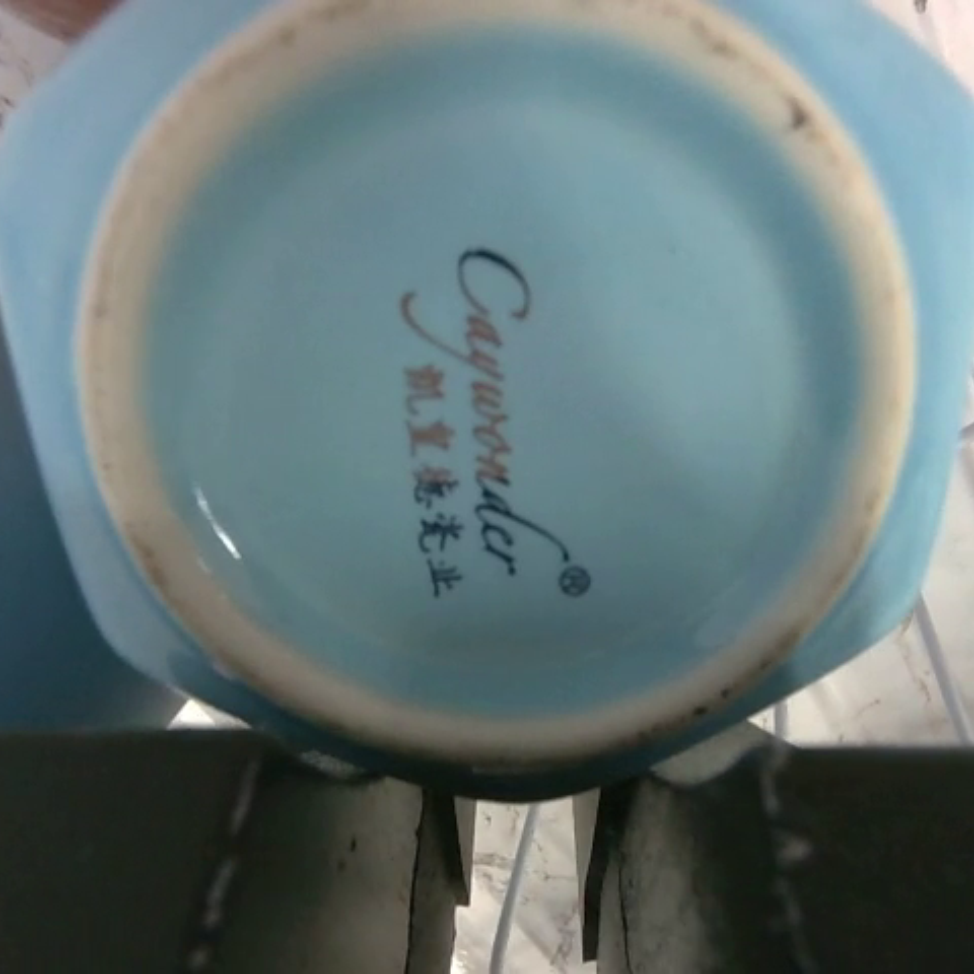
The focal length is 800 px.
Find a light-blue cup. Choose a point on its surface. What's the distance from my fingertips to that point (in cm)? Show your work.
Where the fingertips would meet: at (526, 590), depth ~ 14.9 cm
Light-blue cup: at (490, 356), depth ~ 4.4 cm
Ahead = object depth - fingertip depth = 4.4 - 14.9 = -10.5 cm
Right of the fingertips ~ -0.1 cm
Down from the fingertips ~ -2.6 cm
Distance = sqrt(ahead**2 + right**2 + down**2) = sqrt((-10.5)**2 + (-0.1)**2 + (-2.6)**2) = 10.8 cm
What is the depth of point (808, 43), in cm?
4.0
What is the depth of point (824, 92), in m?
0.04
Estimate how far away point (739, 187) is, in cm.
4.1
